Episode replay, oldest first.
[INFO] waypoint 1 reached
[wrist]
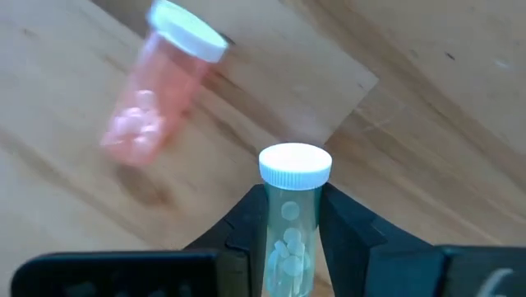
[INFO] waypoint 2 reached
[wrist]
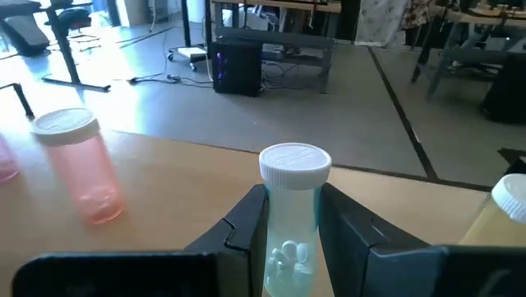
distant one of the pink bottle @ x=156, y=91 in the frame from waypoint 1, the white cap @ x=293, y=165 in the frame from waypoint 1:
The pink bottle.
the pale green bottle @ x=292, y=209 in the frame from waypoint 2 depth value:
0.100m.
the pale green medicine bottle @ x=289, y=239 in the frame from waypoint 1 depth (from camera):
0.092m.
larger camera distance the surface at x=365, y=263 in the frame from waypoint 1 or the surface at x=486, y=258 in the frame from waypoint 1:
The surface at x=365, y=263 in the frame from waypoint 1.
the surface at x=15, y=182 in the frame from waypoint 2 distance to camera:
0.177m.
